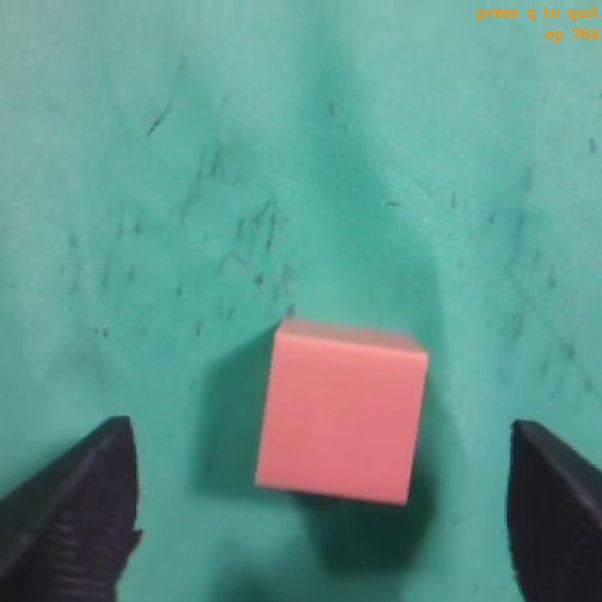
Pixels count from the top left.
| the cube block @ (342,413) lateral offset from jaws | Right: 0.005 metres |
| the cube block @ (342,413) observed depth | 0.123 metres |
